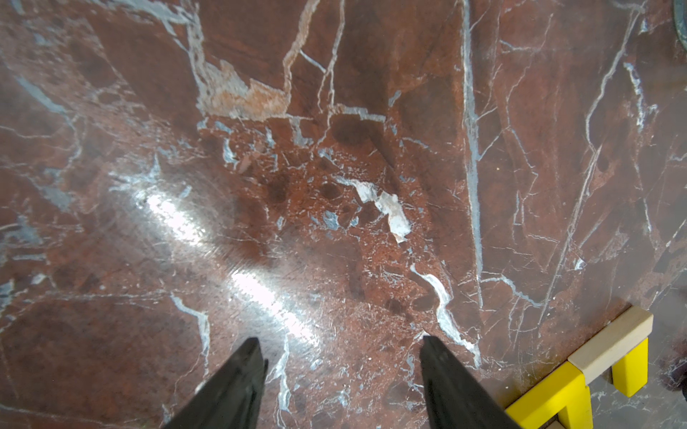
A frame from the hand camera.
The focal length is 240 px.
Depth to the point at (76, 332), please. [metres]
0.108 metres

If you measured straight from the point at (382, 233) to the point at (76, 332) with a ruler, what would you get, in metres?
0.151 metres

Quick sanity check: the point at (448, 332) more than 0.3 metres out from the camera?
no

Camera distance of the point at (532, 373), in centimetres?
23.2 centimetres

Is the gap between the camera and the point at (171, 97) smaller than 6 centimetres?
no

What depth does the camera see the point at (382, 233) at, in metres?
0.138 metres

